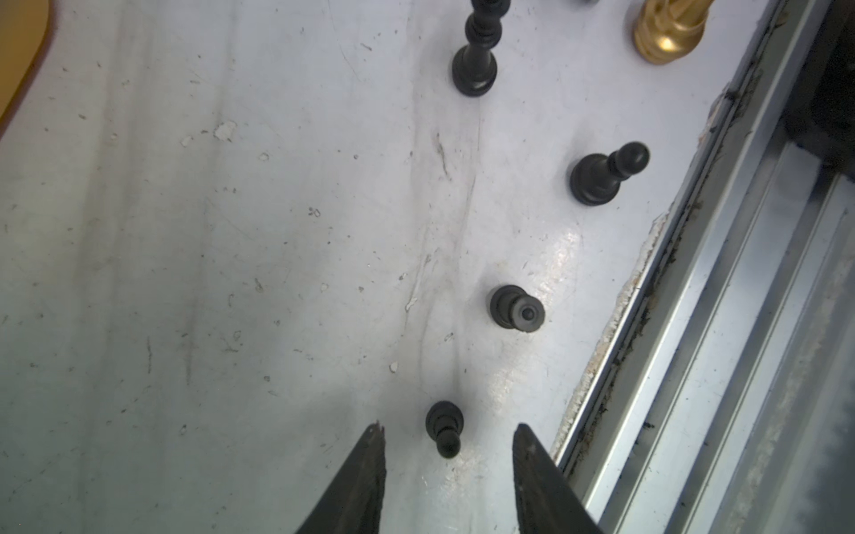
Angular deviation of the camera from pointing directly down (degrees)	3
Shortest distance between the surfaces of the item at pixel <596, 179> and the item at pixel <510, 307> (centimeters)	4.4
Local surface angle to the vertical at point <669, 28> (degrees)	44
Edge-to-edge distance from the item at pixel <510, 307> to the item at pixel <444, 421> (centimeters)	3.6
